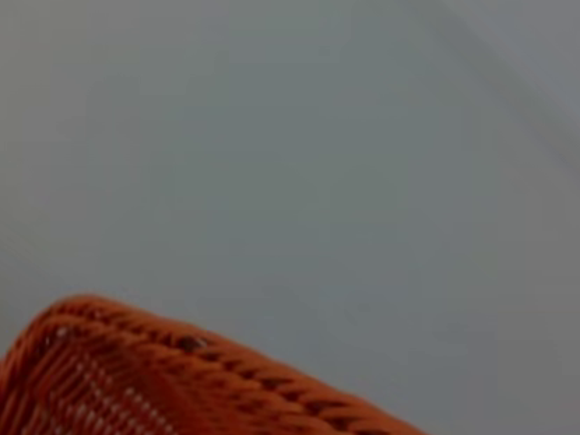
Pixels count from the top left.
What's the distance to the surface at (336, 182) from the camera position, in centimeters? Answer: Roughly 36.9 centimeters from the viewpoint.
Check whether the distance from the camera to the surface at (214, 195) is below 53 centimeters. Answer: Yep.
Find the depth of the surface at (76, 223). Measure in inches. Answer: 15.4 inches from the camera.
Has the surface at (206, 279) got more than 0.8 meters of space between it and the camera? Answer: Nope.
